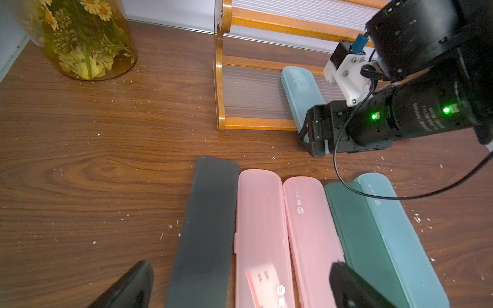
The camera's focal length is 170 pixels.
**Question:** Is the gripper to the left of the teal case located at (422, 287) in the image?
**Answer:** yes

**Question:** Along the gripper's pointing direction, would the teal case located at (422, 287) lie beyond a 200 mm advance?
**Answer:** no

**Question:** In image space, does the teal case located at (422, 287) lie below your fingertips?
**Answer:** yes

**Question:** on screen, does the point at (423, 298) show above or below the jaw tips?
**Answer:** below

